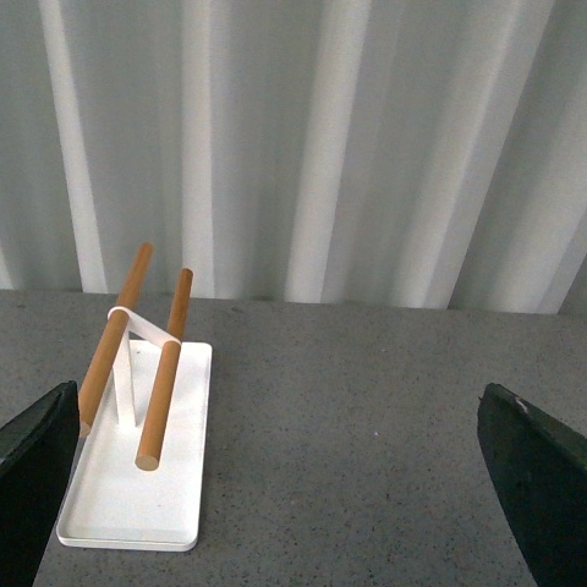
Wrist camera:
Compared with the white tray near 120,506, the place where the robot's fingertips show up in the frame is higher.
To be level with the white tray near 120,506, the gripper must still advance 18.3 cm.
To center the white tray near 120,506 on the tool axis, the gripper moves 9.8 cm left and 27.6 cm down.
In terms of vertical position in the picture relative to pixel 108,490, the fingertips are further up.
